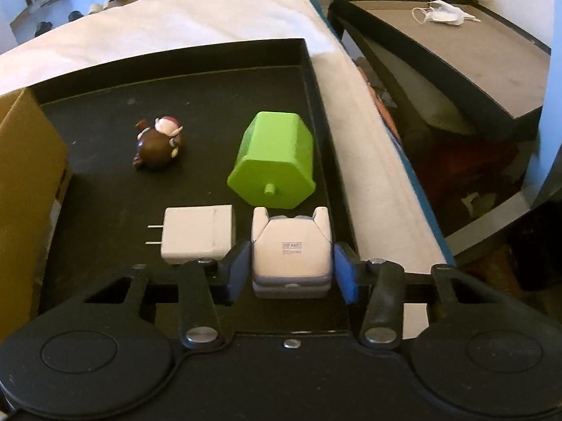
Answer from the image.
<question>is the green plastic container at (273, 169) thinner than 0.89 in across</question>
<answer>No</answer>
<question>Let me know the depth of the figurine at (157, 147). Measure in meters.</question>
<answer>About 0.215 m.</answer>
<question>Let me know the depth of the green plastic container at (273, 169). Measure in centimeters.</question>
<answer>Around 18.2 cm.</answer>
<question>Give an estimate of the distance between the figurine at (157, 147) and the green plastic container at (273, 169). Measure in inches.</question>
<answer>That's roughly 3.9 in.</answer>
